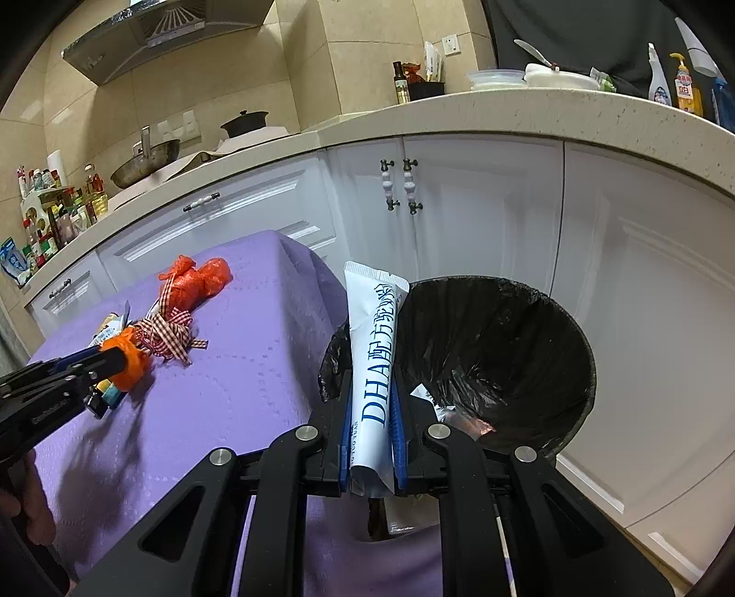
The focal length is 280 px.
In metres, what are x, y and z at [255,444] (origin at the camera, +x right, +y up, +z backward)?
(-0.062, -0.072, -0.128)

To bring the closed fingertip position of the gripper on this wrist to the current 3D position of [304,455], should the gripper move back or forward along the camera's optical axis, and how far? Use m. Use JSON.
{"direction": "back", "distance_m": 0.059}

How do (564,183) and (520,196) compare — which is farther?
(520,196)

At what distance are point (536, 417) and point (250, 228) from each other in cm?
85.9

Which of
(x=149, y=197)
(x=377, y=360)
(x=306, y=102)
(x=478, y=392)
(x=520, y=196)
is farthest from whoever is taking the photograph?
(x=306, y=102)

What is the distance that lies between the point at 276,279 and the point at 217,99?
1294 mm

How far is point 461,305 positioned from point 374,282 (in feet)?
0.769

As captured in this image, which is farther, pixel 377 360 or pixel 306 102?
pixel 306 102

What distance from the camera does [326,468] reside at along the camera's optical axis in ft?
0.222

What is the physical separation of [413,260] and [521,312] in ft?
1.253

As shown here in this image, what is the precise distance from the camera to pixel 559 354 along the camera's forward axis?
10.36 inches

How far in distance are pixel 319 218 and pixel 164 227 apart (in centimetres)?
51.5

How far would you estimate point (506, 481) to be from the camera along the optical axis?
0.202 feet

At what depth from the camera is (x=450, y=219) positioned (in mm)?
498

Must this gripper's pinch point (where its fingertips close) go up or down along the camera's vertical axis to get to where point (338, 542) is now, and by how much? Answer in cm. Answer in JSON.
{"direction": "down", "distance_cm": 7.2}

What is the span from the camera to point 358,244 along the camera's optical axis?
0.915 metres

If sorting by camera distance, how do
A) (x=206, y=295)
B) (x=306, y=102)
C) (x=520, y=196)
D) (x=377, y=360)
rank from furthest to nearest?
(x=306, y=102), (x=520, y=196), (x=206, y=295), (x=377, y=360)

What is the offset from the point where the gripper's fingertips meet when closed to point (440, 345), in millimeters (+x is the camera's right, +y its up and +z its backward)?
(94, -14, -254)

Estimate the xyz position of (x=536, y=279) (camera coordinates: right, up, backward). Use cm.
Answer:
(25.4, 4.6, -38.3)

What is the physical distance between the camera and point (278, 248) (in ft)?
1.254

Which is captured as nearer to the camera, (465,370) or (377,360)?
(377,360)

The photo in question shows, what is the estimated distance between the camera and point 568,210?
0.934 feet

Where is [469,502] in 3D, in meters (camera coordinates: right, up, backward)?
(0.022, -0.044, -0.051)

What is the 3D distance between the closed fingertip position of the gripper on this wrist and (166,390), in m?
0.162

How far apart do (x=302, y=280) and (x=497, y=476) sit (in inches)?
15.94

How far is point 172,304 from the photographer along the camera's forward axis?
231mm

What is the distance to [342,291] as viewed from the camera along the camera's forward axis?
61.1 cm
